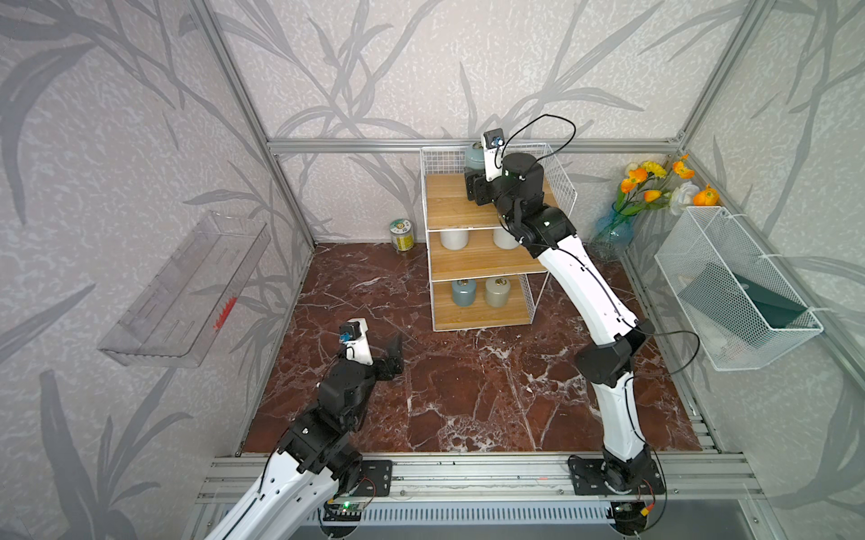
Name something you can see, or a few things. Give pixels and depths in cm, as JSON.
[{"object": "blue glass vase", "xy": [611, 238], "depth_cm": 112.6}, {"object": "orange yellow artificial flowers", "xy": [647, 185], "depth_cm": 105.8}, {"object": "aluminium front rail", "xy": [730, 477], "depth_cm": 76.4}]
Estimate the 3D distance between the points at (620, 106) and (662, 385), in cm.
76.3
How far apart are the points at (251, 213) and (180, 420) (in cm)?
52.9
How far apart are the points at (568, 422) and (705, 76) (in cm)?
94.4
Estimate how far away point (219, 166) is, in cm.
80.1
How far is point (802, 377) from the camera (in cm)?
65.0
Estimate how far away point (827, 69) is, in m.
0.61
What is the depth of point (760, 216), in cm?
74.3
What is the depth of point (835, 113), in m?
0.60
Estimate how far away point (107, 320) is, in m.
0.55
